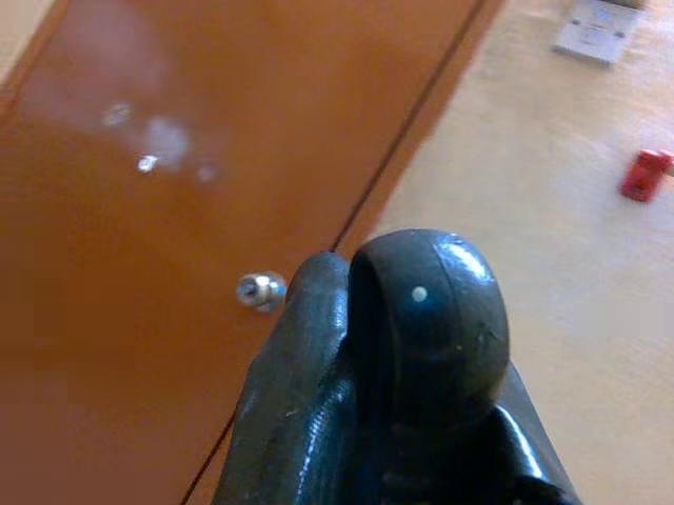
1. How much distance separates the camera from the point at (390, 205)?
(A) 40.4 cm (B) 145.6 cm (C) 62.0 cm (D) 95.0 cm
(C)
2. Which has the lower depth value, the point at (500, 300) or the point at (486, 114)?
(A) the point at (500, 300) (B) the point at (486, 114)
(A)
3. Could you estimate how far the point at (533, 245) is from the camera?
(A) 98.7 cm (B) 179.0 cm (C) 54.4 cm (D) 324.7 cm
(C)
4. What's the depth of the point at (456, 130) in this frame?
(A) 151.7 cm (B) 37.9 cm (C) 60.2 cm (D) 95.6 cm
(C)
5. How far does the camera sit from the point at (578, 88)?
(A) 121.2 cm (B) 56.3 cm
(B)
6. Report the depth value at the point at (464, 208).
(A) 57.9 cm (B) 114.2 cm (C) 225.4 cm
(A)
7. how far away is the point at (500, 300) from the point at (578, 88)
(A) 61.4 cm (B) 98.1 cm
(A)
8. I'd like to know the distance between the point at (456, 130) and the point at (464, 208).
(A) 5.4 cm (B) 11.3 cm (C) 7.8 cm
(B)
